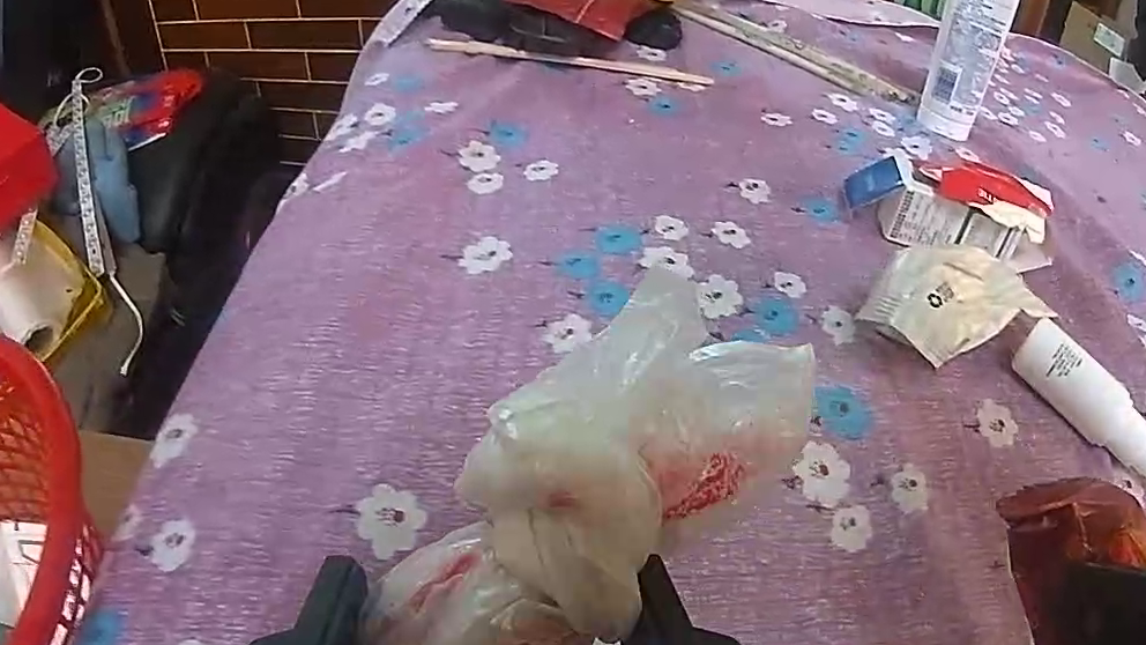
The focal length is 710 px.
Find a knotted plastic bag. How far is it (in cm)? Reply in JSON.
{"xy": [630, 447], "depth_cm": 10.7}
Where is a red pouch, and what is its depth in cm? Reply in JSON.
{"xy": [1079, 520], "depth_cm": 10.7}
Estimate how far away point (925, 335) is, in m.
0.227
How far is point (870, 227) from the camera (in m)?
0.333
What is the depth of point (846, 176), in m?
0.366
